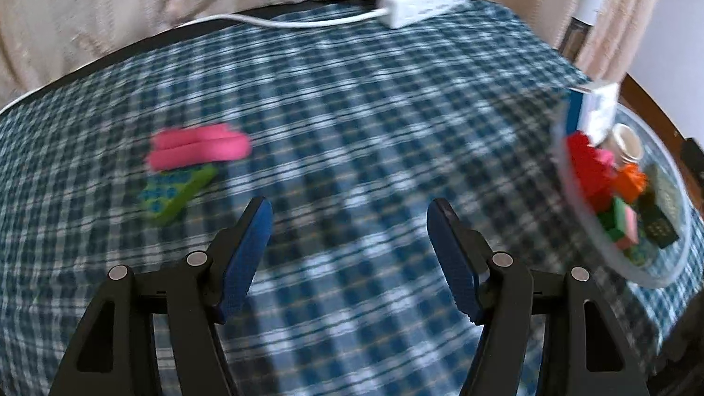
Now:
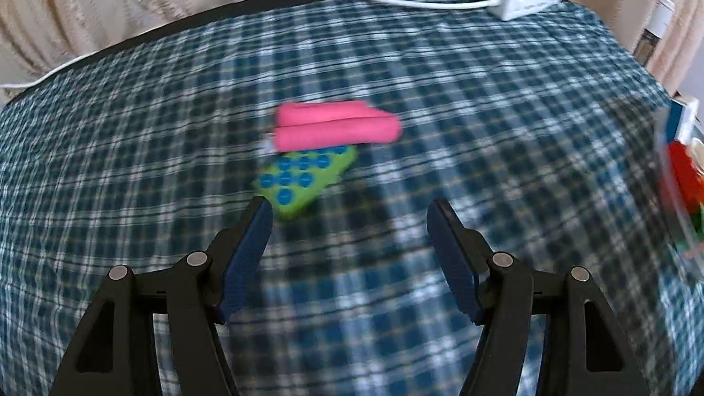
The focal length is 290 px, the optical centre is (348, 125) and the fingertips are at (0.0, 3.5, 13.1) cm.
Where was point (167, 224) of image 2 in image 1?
[86, 233]
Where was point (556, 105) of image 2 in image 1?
[430, 108]
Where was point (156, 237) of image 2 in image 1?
[80, 244]
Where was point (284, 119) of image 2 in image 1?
[158, 144]
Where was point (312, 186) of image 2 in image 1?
[174, 198]
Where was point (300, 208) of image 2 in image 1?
[168, 215]
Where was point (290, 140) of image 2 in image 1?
[161, 162]
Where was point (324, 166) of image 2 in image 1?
[185, 181]
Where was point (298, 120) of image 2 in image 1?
[167, 145]
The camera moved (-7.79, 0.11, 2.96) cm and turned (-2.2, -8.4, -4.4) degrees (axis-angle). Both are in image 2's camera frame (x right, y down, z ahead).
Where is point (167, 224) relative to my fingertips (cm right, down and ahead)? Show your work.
Same point in image 1: (86, 233)
Lens distortion: too large to triangulate
Estimated depth ≈ 15.5 cm
Right of the camera ≈ -11.9 cm
Down from the camera ≈ 6.6 cm
From the fingertips = (right, down, depth) - fingertips = (-11.9, 6.6, 15.5) - (0.0, 3.5, 13.1) = (-11.9, 3.1, 2.4) cm
Would the fingertips close on that exact spot? no
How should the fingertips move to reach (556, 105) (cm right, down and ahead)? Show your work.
Same point in image 1: (430, 108)
Lens distortion: too large to triangulate
Estimated depth ≈ 21.7 cm
Right of the camera ≈ 19.3 cm
Down from the camera ≈ -1.8 cm
From the fingertips = (right, down, depth) - fingertips = (19.3, -1.8, 21.7) - (0.0, 3.5, 13.1) = (19.3, -5.3, 8.6) cm
Would the fingertips close on that exact spot? no
